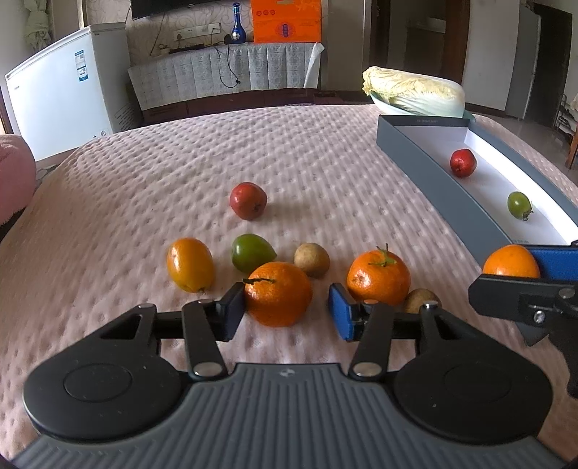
width (the tangerine @ column 278, row 294) - 1.5 inches
camera depth of the tangerine @ column 278, row 294 - 5.5 inches
